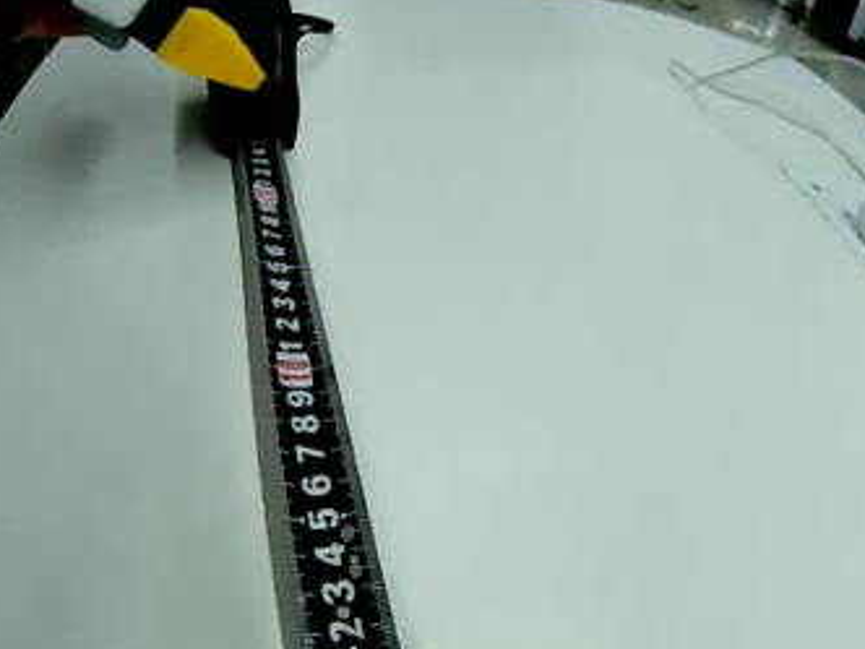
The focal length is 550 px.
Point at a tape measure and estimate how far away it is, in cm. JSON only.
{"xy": [334, 600], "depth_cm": 12.9}
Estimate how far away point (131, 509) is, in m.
0.15
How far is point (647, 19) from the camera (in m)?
0.42
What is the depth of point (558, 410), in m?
0.17
